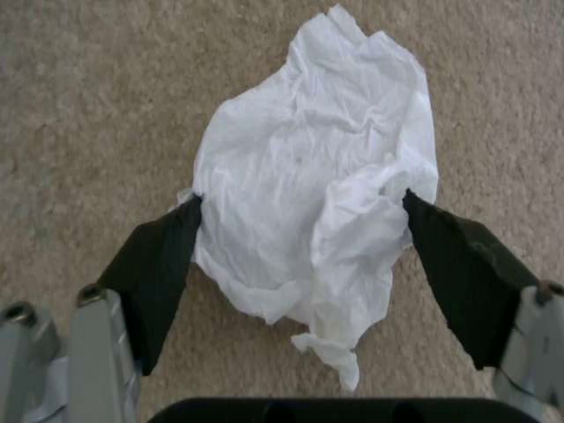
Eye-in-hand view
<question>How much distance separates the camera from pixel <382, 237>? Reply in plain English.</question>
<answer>Looks like 5.0 inches.</answer>
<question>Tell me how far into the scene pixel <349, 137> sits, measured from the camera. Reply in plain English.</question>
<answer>Looks like 5.4 inches.</answer>
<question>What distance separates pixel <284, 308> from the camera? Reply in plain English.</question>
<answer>Estimated at 4.9 inches.</answer>
